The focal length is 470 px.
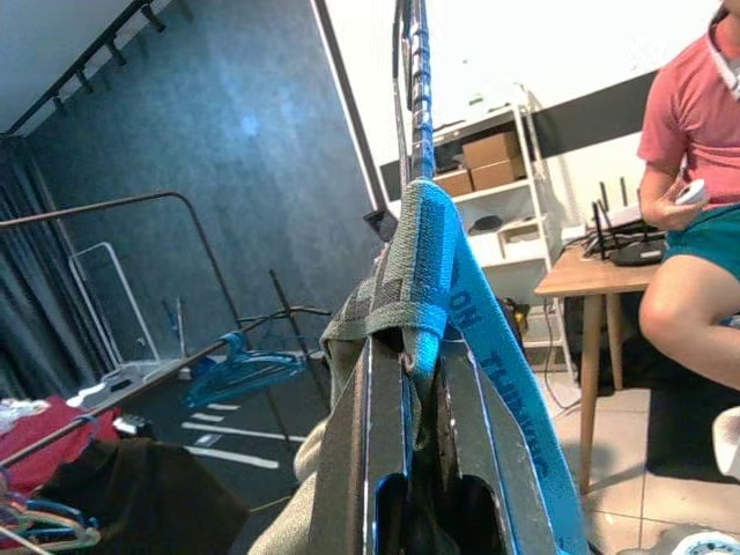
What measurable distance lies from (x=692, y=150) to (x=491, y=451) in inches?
48.40

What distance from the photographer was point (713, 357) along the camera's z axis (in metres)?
0.92

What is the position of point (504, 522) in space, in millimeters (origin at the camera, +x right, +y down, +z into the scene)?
(18, 34, 63)

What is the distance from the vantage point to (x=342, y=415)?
7.7 centimetres

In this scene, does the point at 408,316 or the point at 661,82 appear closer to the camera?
the point at 408,316

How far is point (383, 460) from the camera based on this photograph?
6.8 centimetres

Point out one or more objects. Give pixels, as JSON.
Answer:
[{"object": "thin hanger", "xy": [243, 375]}]

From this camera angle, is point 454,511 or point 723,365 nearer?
point 454,511

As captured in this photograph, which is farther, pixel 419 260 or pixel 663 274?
pixel 663 274

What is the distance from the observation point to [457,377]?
0.270ft

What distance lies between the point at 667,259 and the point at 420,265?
1.16m

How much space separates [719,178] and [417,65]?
1.16 m

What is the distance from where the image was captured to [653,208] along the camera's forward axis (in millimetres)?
1079

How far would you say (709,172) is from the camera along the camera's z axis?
1.03 metres

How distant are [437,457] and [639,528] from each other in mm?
1609

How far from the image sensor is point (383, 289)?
92 millimetres

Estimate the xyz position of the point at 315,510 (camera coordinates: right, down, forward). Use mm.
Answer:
(-8, 34, 66)

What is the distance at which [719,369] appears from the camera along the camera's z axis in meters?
0.92
